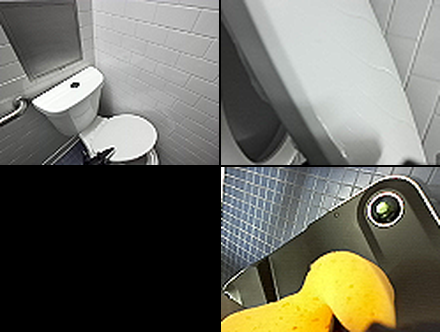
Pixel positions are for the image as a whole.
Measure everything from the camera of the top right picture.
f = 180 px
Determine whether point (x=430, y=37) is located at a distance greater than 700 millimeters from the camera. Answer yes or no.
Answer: No.
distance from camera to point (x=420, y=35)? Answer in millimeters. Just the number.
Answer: 397
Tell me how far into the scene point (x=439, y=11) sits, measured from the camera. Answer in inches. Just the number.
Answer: 14.8
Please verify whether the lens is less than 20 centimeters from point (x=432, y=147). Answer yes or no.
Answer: No.
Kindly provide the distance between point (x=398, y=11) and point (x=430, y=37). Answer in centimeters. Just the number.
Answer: 9.3
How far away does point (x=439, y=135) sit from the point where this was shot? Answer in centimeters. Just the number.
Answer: 41.9
